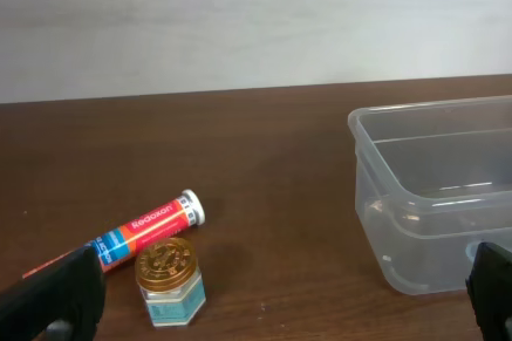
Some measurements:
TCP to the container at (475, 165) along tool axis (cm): 25
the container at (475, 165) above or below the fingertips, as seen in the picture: above
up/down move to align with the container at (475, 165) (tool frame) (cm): down 12
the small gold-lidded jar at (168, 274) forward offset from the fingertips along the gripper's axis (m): 0.11
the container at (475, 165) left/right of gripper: right
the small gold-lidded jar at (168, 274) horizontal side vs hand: left
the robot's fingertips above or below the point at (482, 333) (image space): above
